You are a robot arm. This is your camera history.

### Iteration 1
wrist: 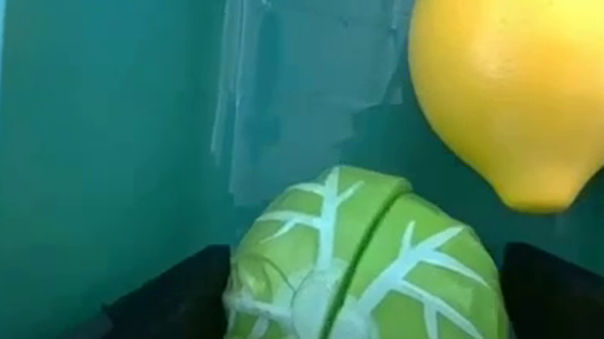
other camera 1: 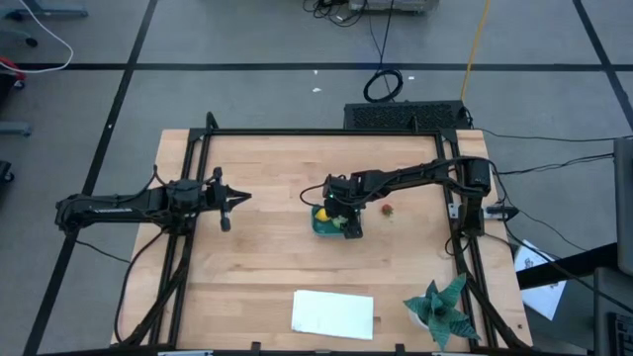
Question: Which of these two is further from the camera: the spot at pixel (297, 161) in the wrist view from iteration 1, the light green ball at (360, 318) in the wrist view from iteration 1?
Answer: The spot at pixel (297, 161) in the wrist view from iteration 1 is deeper.


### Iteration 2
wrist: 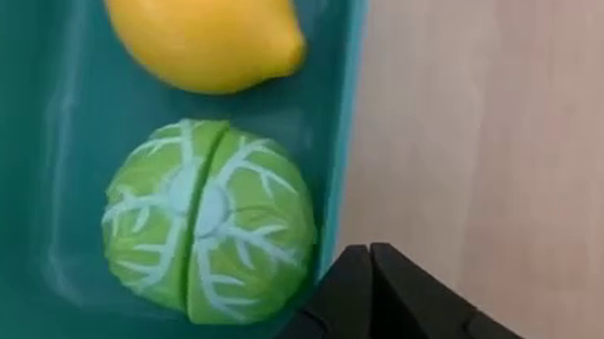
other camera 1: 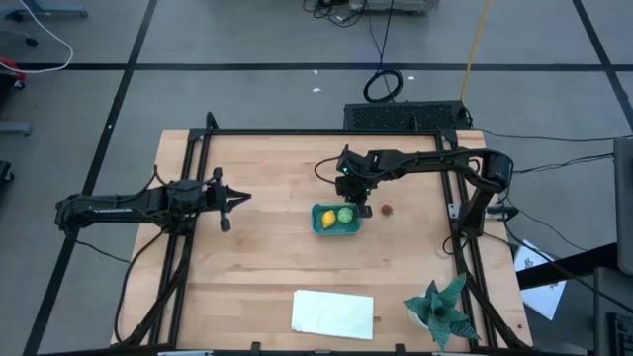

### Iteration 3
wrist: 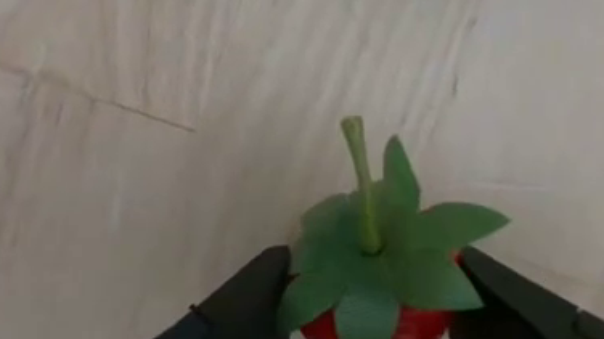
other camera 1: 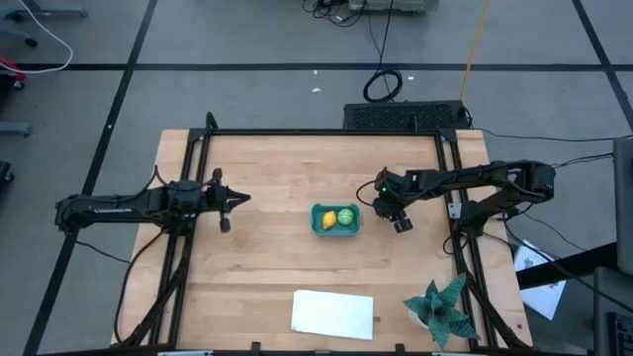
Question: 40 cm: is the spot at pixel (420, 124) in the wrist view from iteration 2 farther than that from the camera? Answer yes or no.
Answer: no

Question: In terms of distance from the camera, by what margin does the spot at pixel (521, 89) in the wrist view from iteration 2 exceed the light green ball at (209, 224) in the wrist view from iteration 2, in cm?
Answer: About 4 cm.

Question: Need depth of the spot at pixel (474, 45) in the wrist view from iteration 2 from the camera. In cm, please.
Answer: Roughly 16 cm from the viewpoint.

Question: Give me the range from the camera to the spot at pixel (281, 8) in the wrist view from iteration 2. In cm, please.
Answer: Maybe 13 cm.

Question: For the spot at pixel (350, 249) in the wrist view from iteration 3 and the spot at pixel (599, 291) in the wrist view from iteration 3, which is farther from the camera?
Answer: The spot at pixel (599, 291) in the wrist view from iteration 3, I'd say.

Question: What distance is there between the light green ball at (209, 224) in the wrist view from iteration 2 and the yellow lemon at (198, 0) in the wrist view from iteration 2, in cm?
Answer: Close to 5 cm.

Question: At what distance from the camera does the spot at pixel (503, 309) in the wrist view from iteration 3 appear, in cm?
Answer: It's 8 cm away.

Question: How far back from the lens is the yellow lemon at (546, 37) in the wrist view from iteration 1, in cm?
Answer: About 8 cm from the camera.

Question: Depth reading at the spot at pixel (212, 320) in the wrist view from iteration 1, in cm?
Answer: The depth is 9 cm.

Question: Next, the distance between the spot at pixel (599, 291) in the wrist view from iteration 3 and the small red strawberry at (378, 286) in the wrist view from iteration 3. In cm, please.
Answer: Looks like 6 cm.

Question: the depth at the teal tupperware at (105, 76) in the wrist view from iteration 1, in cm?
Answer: It's about 9 cm away.

